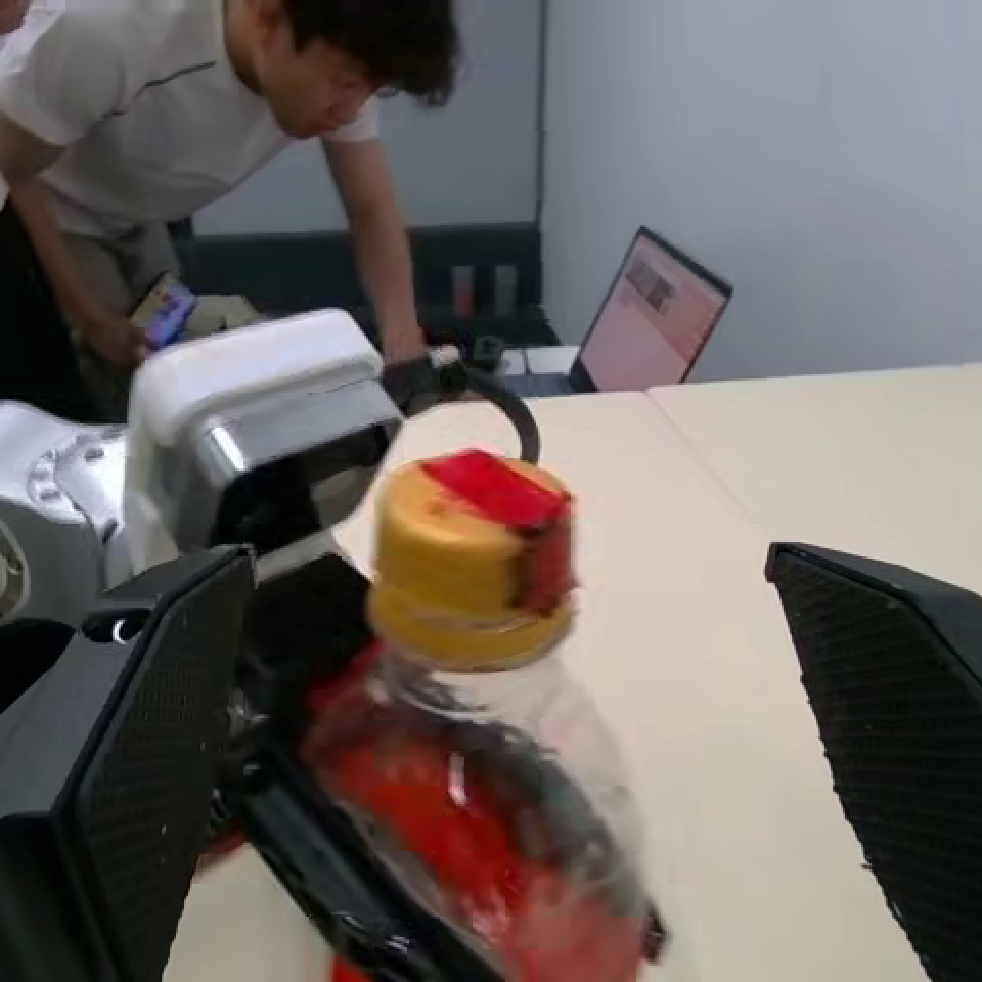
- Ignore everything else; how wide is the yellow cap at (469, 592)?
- ~2.9 centimetres
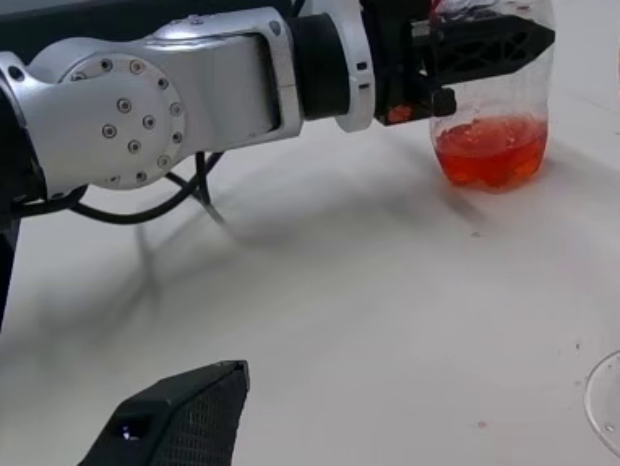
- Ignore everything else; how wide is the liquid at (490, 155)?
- ~4.3 centimetres
